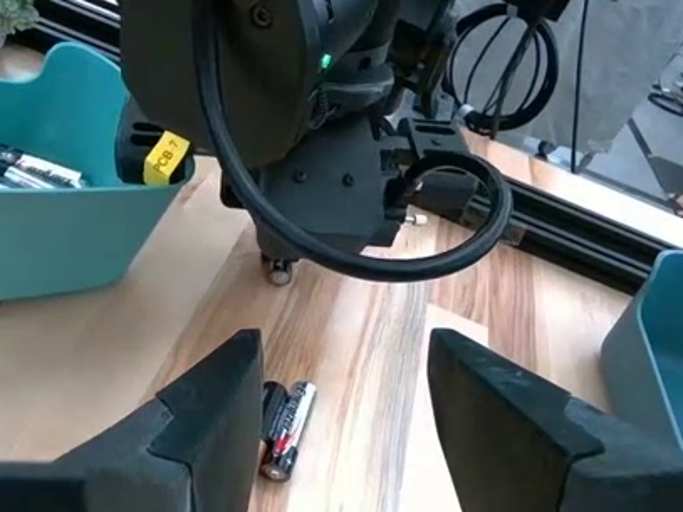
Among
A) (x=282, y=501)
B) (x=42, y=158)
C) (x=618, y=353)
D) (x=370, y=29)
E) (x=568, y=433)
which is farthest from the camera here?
(x=618, y=353)

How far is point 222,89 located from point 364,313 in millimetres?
209

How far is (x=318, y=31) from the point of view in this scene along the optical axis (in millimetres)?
140

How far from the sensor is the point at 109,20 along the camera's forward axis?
0.459 metres

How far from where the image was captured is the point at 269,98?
0.491 feet

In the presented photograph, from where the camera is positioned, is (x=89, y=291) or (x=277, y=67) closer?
(x=277, y=67)

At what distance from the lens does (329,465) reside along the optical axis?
0.257 m

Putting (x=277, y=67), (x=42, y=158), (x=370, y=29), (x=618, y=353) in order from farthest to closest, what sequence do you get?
(x=618, y=353)
(x=42, y=158)
(x=370, y=29)
(x=277, y=67)

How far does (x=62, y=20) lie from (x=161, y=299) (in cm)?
31.0

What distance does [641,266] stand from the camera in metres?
0.460

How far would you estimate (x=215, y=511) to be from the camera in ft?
0.229

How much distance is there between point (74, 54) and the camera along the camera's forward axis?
29.0cm

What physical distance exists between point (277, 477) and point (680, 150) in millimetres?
3859

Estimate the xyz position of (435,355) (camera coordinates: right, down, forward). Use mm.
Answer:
(17, 18, 103)

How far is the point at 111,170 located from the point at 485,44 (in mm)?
1049

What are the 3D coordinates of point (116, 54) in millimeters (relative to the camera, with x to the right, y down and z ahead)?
(-188, -168, 437)

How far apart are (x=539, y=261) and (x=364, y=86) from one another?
0.282 metres

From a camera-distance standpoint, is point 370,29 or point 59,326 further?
point 59,326

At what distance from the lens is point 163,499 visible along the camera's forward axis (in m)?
0.051

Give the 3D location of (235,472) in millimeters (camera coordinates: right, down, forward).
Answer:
(-16, 32, 80)

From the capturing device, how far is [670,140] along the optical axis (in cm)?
349.3

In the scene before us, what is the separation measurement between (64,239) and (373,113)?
144 mm

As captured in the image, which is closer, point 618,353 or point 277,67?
point 277,67
